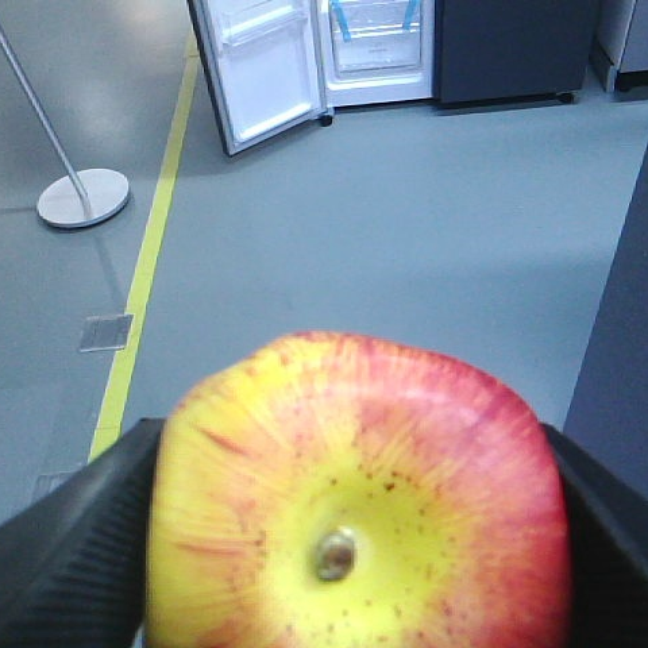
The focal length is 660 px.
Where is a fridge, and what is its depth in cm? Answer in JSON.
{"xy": [284, 61], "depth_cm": 200.8}
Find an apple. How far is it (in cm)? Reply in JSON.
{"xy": [358, 489], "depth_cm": 9.0}
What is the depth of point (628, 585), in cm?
7.6
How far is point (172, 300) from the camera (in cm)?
172.4
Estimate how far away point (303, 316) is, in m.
1.644
